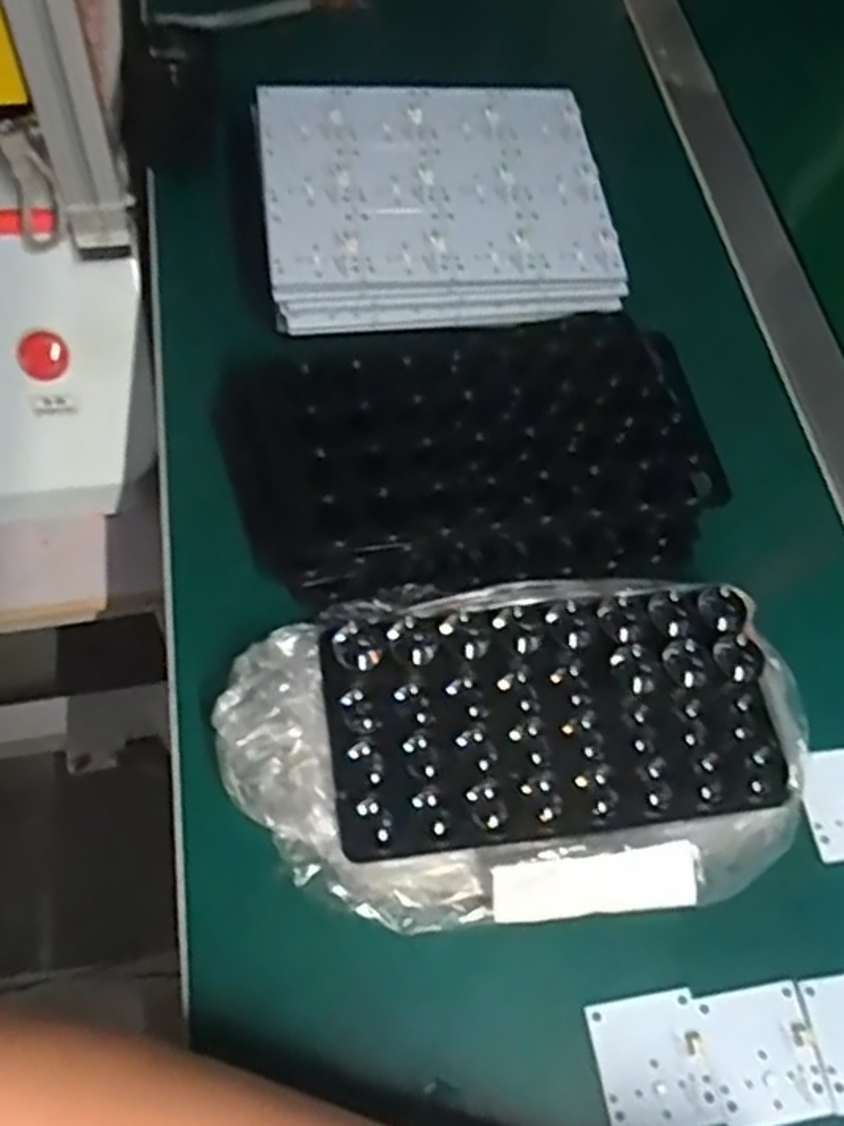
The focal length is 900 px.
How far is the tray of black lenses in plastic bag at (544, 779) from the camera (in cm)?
38.4
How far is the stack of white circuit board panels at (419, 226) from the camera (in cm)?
48.2
